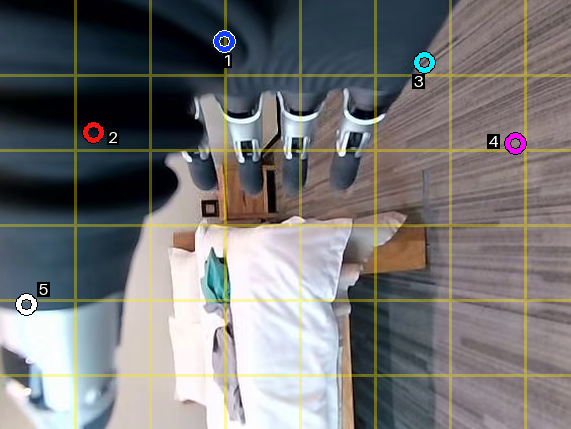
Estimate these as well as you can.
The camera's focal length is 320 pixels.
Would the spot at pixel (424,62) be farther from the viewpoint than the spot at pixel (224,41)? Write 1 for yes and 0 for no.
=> 1
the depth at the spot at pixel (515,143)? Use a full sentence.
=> The depth at the spot at pixel (515,143) is 717mm.
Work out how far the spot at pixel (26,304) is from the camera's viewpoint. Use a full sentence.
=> The distance from the camera to the spot at pixel (26,304) comes out to 79mm.
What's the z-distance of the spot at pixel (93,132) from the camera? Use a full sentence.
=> The spot at pixel (93,132) lies at roughly 62mm from the camera.
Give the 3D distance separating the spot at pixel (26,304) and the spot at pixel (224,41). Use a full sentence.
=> The distance from the spot at pixel (26,304) to the spot at pixel (224,41) is 84mm.
